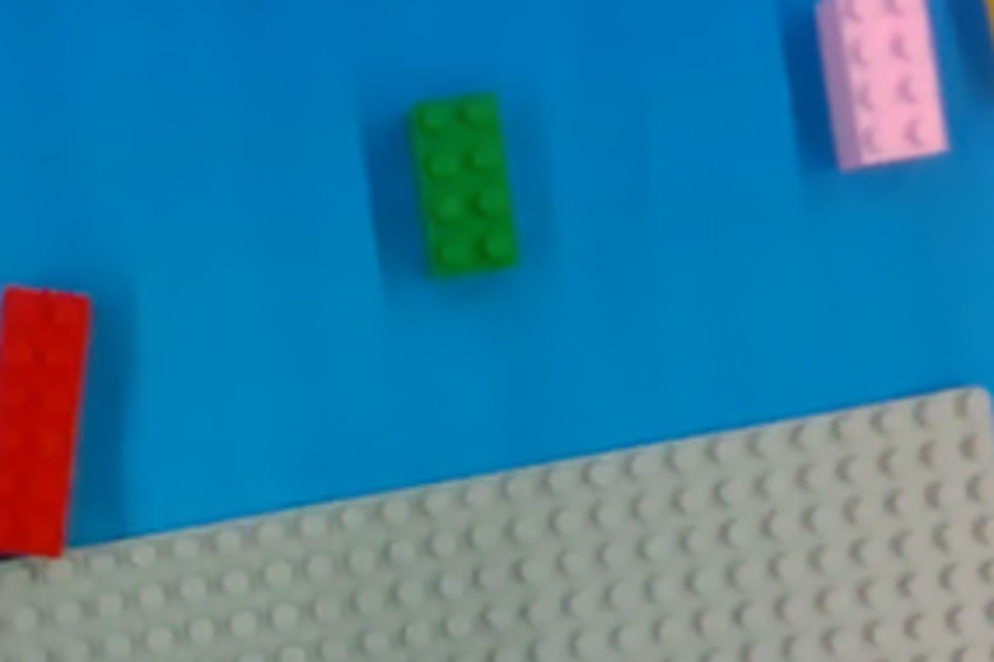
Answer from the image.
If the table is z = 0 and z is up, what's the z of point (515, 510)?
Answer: It's 0.0 cm up.
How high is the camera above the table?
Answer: The camera is at 29.7 cm.
